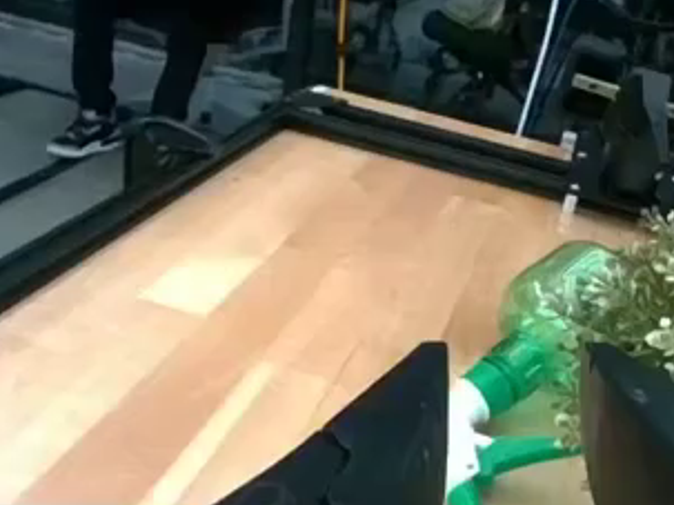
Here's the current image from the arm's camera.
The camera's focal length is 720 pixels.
Question: How far from the camera would you say the spot at [256, 14] is?
A) 432.5 centimeters B) 737.8 centimeters C) 253.6 centimeters
Answer: C

Question: I'm wondering how far the spot at [256, 14] is from the spot at [486, 30].
A) 24.9 centimeters B) 49.1 centimeters C) 96.9 centimeters
Answer: C

Question: The spot at [412, 225] or the spot at [374, 454]: which one is farther away from the camera?
A) the spot at [374, 454] B) the spot at [412, 225]
Answer: B

Question: Distance between the spot at [236, 385] and the spot at [134, 190] please
A) 13.3 centimeters B) 4.3 centimeters C) 7.6 centimeters D) 23.3 centimeters
Answer: D

Question: Is the spot at [486, 30] or the spot at [236, 385] the nearer one?
A) the spot at [486, 30] B) the spot at [236, 385]
Answer: B

